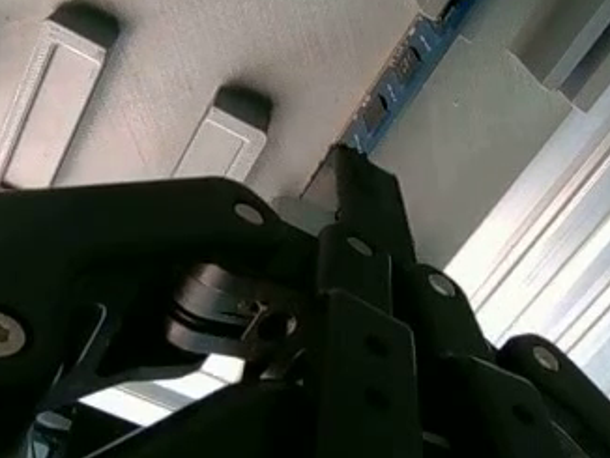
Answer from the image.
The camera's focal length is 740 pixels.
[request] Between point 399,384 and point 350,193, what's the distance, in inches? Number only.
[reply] 2.3
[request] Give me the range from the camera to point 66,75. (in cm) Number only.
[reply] 19.7
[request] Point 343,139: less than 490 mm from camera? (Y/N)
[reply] Y.
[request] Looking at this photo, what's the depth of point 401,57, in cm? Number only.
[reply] 19.6
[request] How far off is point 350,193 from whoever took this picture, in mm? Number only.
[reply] 145
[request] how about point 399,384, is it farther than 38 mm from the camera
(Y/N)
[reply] Y.
